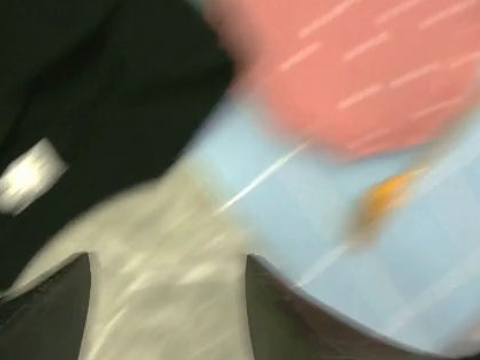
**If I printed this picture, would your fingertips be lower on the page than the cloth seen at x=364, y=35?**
yes

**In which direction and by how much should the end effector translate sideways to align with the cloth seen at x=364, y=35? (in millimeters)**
119 right

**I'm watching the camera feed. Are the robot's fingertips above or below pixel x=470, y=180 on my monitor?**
below

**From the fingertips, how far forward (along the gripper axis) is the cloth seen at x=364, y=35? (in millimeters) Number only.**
187

